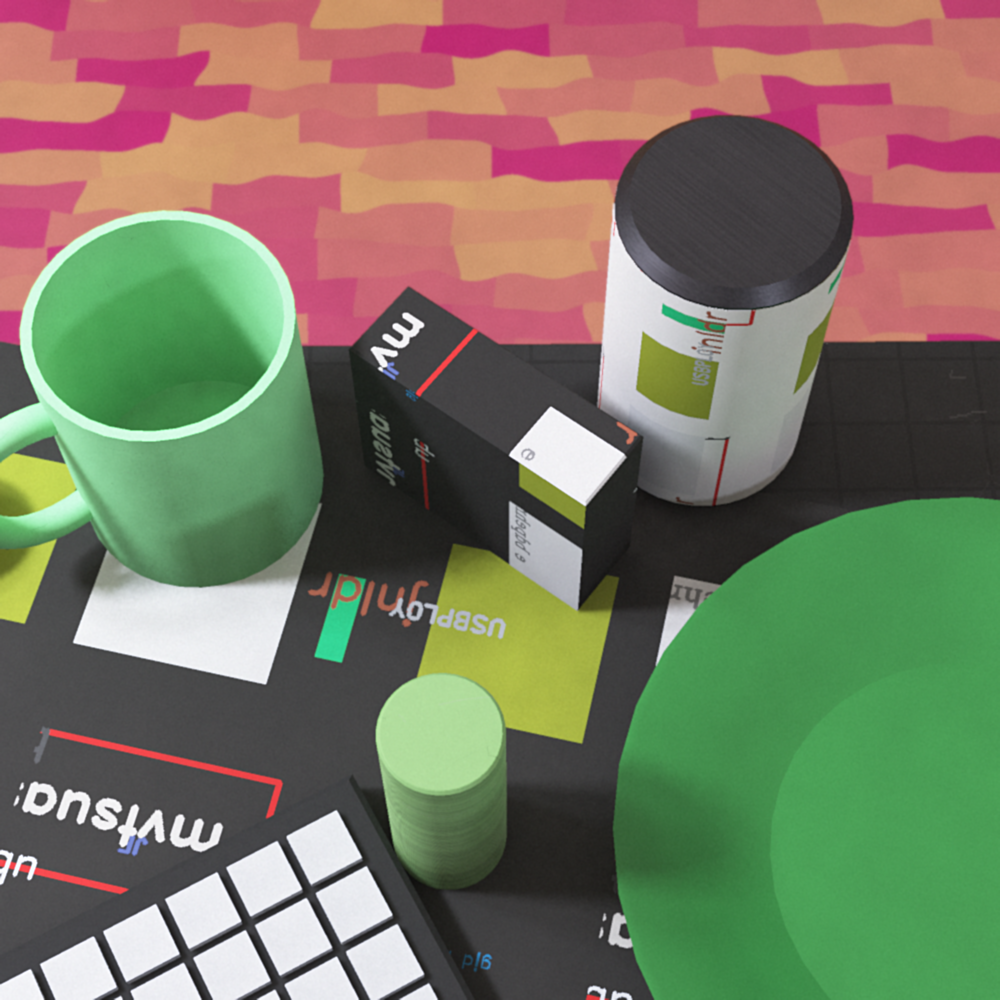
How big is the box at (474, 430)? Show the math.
True size ≈ 10.7 cm
Edges: (351, 347), (630, 537)
Size in the image = sqrt((630 - 351)^2 + (537 - 347)^2) = 338 px
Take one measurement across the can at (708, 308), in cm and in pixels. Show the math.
True size ≈ 6.4 cm
Edges: (607, 281), (823, 339)
Size in the image = sqrt((823 - 607)^2 + (339 - 281)^2) = 224 px
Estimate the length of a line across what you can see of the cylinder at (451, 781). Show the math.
True size ≈ 3.3 cm
Edges: (383, 781), (505, 781)
Size in the image = 505 - 383 = 122 px
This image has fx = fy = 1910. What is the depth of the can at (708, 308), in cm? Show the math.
Depth = focal length * true size / size in the image = 1910 * 6.4 / 224 = 54.6 cm
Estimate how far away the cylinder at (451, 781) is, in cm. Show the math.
Depth = focal length * true size / size in the image = 1910 * 3.3 / 122 = 51.7 cm
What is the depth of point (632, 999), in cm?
54.2
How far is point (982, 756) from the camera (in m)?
0.571
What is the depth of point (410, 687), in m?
0.496
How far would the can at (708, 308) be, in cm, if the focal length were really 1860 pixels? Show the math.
Depth = focal length * true size / size in the image = 1860 * 6.4 / 224 = 53.1 cm
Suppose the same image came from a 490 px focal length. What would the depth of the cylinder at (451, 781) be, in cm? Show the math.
Depth = focal length * true size / size in the image = 490 * 3.3 / 122 = 13.3 cm
